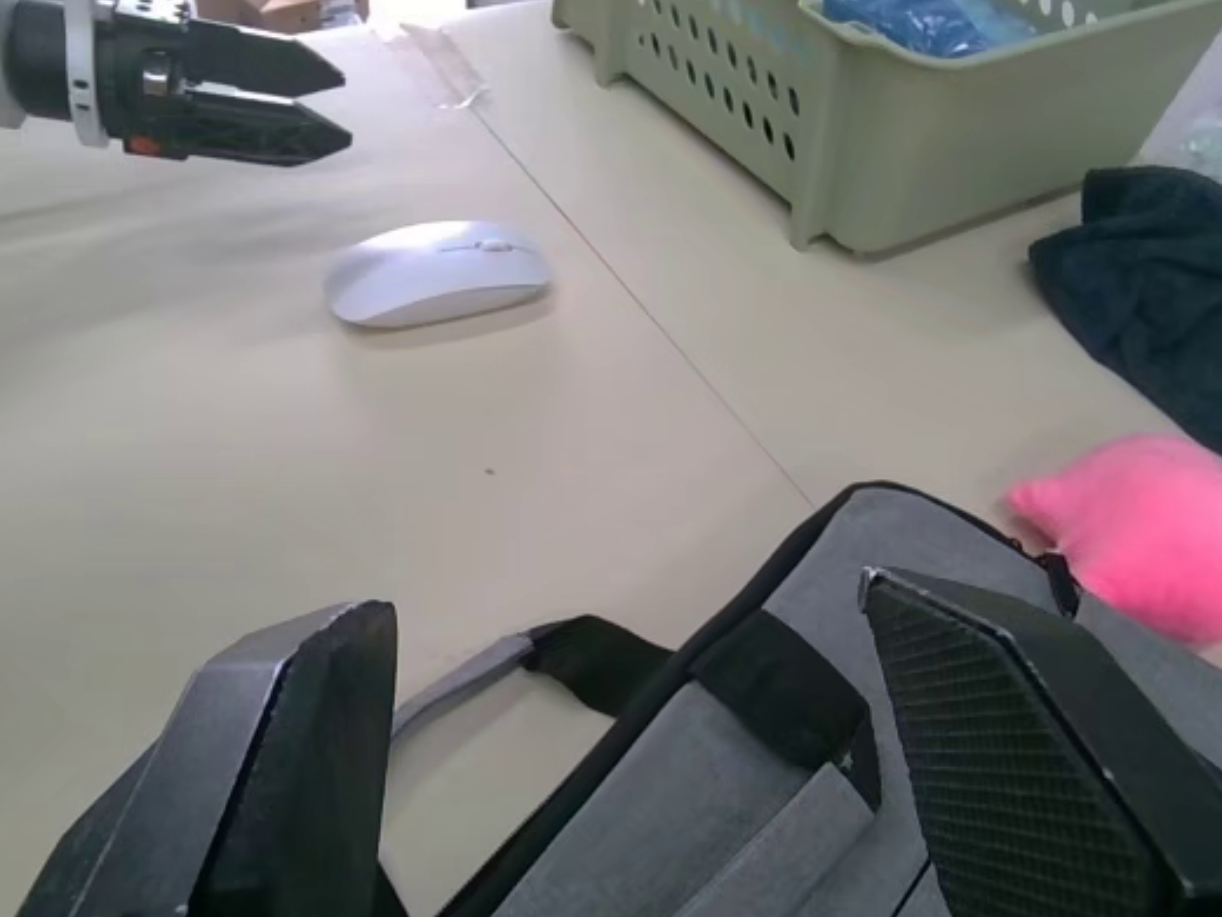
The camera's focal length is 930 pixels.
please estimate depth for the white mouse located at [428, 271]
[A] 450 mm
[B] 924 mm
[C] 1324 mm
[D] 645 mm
A
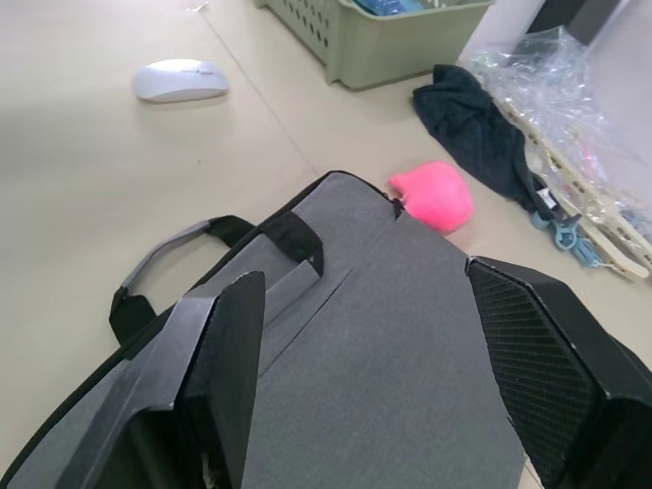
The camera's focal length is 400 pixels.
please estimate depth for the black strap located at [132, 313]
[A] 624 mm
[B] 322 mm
B
